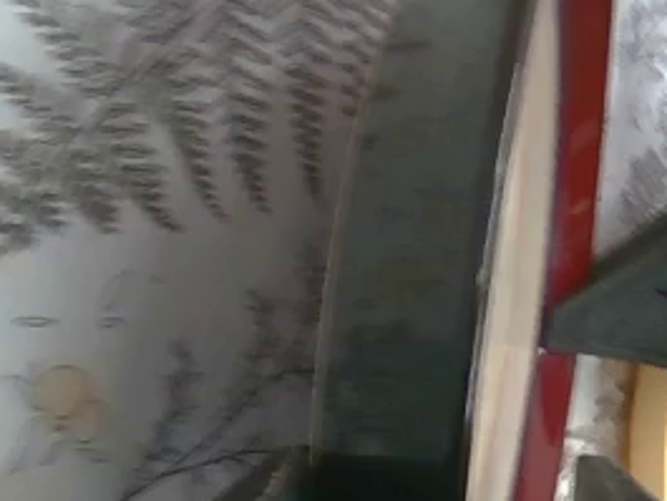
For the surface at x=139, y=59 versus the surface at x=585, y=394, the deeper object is the surface at x=585, y=394.
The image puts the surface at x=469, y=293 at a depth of 11.3cm.
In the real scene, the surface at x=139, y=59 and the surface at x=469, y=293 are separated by 11.0cm, point to point.
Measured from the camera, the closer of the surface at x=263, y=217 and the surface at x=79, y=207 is the surface at x=79, y=207.
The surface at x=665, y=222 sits 29.4cm from the camera.
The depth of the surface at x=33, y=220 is 18.2cm.
